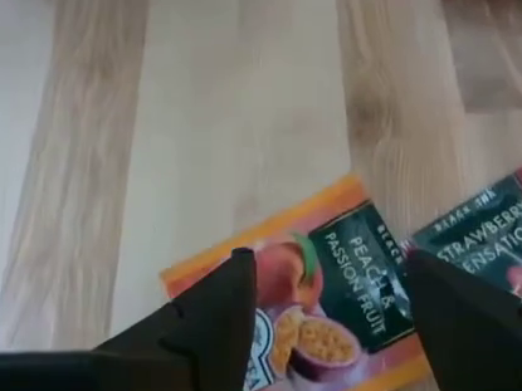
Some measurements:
Give me the fingertip distance to the dark green label at 362,299. Use inches. Roughly is fine. Format: JSON

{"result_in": 1}

